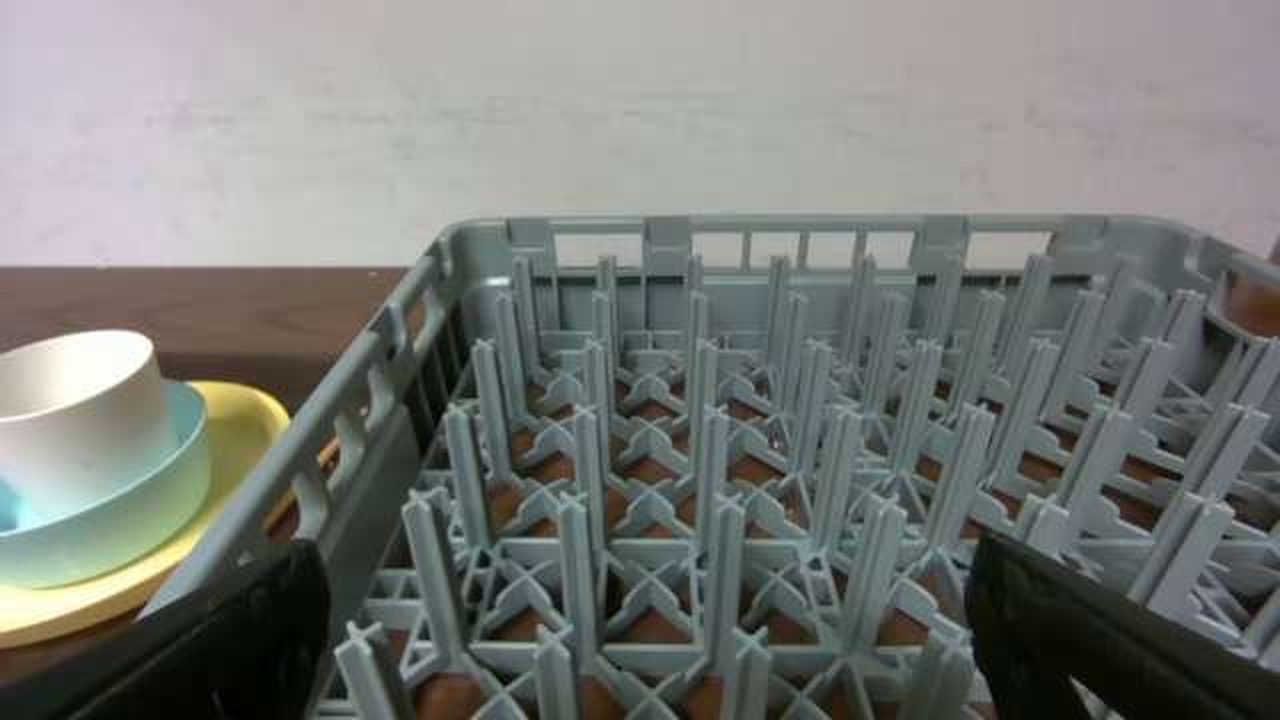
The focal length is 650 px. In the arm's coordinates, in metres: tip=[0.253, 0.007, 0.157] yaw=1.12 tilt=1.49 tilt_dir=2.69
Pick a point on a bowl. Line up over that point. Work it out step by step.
Bowl: pixel (61, 551)
Going straight down, the gripper lands: below the picture
Gap right in the picture ≈ -0.254 m
Gap up in the picture ≈ 0.136 m
Picture right, in the arm's axes = (cos(yaw), sin(yaw)) = (cos(1.12), sin(1.12)) = (0.436, 0.900)
Picture up, in the arm's axes = (-sin(yaw), cos(yaw)) = (-0.900, 0.436)
Move = gap right * picture right + gap up * picture up = -0.254 * (0.436, 0.900) + 0.136 * (-0.900, 0.436) = (-0.233, -0.169) m
Target = tip + move = (0.253, 0.007) + (-0.233, -0.169) = (0.020, -0.162) m
Distance to move = sqrt((-0.233)^2 + (-0.169)^2) = 0.288 m
Lined up before moving (within 0.02 m)? 0.288 >= 0.02, so no
